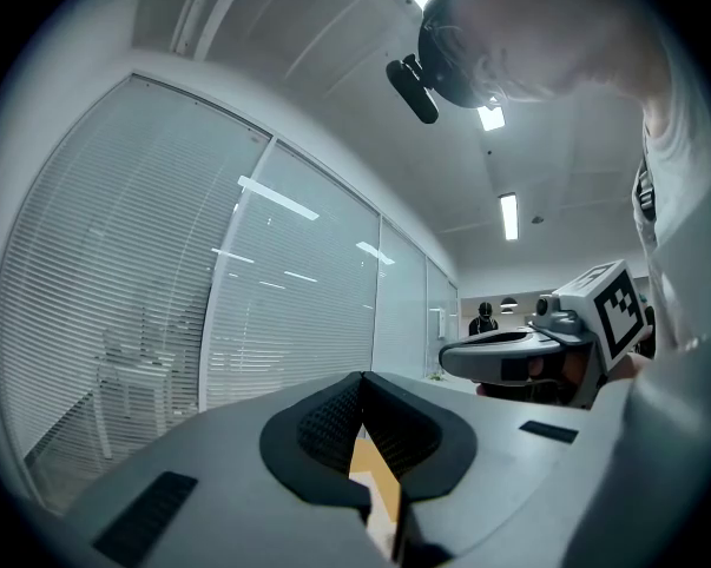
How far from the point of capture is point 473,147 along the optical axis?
5.684 feet

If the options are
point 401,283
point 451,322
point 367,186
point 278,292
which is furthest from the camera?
point 451,322

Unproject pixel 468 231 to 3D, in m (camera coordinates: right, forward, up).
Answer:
(2.361, 3.271, 1.116)

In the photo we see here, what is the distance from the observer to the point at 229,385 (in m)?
0.677

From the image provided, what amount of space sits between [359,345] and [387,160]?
2.157 metres

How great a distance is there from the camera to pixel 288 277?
989 millimetres

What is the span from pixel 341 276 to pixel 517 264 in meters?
4.056

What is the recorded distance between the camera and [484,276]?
11.342ft

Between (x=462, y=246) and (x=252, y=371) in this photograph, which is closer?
(x=252, y=371)

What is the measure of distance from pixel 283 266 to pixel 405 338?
1443mm

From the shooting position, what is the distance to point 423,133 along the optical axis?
1720 mm

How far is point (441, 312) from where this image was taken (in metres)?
2.670

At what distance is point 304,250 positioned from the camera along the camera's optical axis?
1083 mm

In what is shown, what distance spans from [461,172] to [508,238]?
135.0cm

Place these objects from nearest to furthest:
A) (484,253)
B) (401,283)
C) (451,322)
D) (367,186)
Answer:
(367,186)
(401,283)
(451,322)
(484,253)

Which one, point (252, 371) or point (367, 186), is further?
point (367, 186)

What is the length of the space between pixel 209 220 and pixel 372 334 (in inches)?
52.63

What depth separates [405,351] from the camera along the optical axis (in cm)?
179.7

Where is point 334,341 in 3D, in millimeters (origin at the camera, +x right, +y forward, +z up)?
(-145, 1167, -388)

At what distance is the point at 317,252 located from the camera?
115.4 cm

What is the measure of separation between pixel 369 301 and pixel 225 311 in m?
1.037

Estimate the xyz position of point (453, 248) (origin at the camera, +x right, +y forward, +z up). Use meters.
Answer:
(2.182, 3.635, 0.817)

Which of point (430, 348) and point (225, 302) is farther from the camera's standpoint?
point (430, 348)
